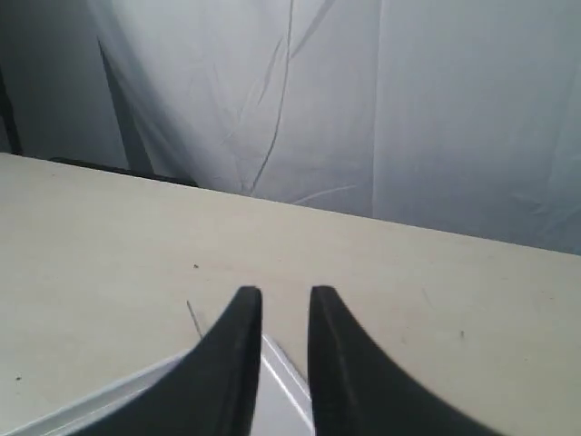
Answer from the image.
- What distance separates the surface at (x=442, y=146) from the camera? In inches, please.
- ~26.7 in
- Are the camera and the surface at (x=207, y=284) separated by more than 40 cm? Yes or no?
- yes
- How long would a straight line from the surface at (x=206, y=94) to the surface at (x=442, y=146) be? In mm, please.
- ~446 mm
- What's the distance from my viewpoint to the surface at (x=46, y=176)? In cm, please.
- ~82.5 cm
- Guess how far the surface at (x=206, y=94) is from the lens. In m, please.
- ~0.858 m
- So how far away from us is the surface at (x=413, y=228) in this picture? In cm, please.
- ~62.9 cm
